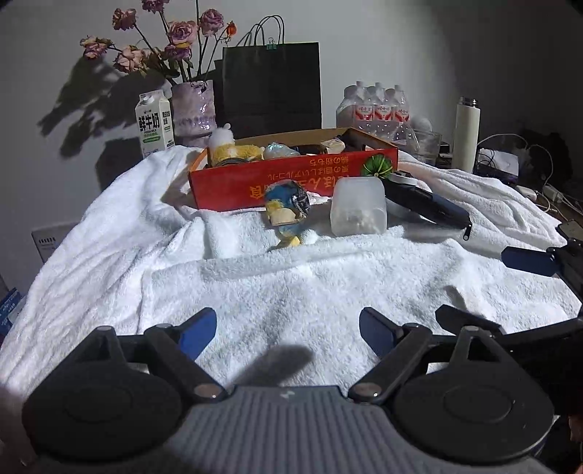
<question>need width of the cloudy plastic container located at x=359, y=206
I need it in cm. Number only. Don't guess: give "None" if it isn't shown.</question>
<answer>6.3</answer>
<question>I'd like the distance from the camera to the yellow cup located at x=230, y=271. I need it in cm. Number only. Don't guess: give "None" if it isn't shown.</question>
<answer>None</answer>
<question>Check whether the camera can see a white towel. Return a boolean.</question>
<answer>True</answer>
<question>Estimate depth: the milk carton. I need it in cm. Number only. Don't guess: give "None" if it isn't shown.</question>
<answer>56.5</answer>
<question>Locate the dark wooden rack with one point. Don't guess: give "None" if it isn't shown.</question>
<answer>None</answer>
